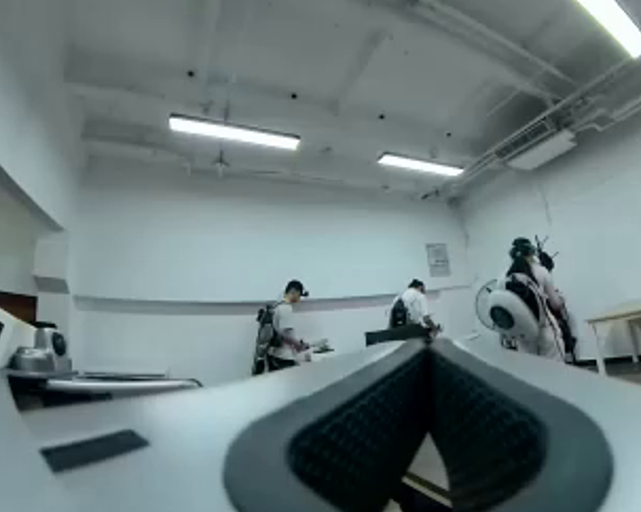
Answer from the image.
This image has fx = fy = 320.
- closest between the spot at pixel (x=415, y=261) and the spot at pixel (x=504, y=128): the spot at pixel (x=504, y=128)
- estimated depth of the spot at pixel (x=161, y=119): 320cm
- depth to the spot at pixel (x=288, y=113): 319cm
- nearer item, the spot at pixel (x=214, y=248) vs the spot at pixel (x=553, y=22): the spot at pixel (x=553, y=22)
